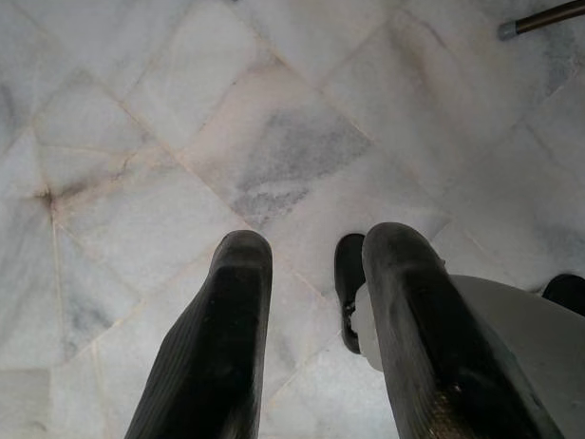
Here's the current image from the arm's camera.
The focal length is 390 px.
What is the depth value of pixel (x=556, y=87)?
62.5 centimetres.
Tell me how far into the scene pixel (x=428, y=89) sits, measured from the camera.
63.8 centimetres.
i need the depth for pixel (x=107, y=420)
67.5 centimetres.
